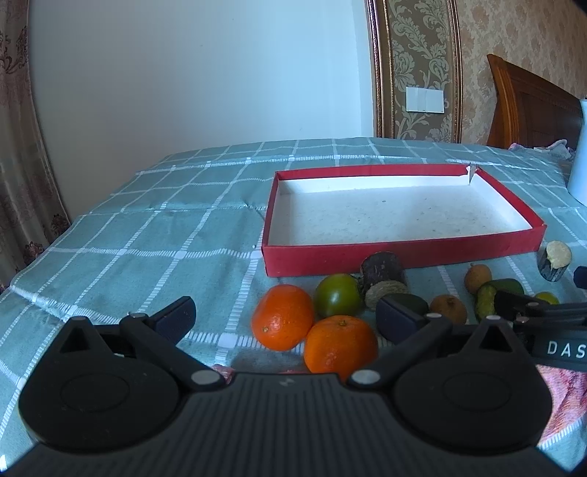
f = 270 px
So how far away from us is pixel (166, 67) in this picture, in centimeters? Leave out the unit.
70.9

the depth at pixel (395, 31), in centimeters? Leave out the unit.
66.2

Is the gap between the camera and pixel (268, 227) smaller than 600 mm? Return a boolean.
True

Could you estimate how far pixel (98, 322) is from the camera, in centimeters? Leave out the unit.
19.4

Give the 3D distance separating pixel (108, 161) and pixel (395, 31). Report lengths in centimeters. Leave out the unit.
108.2

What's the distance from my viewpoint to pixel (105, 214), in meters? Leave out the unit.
0.395

